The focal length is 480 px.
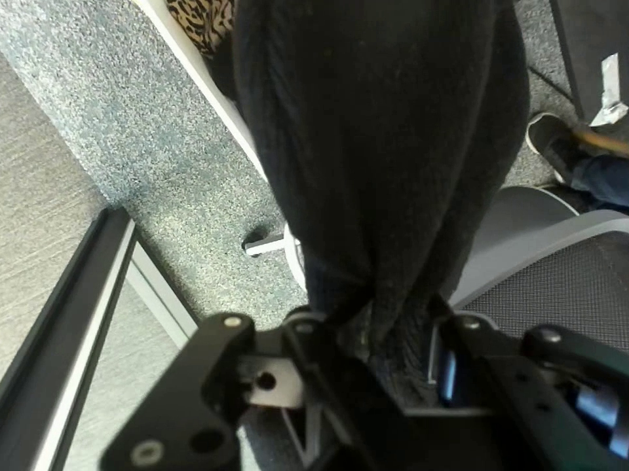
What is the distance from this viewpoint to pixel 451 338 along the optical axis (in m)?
0.129

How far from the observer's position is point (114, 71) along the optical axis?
1169mm

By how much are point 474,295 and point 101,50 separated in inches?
41.11

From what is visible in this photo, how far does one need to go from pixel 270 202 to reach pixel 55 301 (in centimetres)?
66.0

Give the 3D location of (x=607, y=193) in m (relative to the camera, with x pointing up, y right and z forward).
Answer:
(0.107, 0.740, 1.235)

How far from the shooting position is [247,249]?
137.7 centimetres

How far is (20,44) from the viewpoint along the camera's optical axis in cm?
110.4

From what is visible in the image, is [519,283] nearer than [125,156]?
Yes

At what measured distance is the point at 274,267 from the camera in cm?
147.7

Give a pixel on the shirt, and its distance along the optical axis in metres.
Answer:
(375, 131), 0.130 metres

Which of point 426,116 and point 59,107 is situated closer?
point 426,116

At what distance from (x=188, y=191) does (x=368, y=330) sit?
1.272 meters

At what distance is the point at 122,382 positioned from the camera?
153.2cm

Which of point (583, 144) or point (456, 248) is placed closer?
point (456, 248)

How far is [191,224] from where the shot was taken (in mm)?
1381

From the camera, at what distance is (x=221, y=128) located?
127.9 cm

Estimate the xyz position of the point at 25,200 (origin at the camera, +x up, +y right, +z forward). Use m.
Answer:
(0.092, -0.759, 1.252)
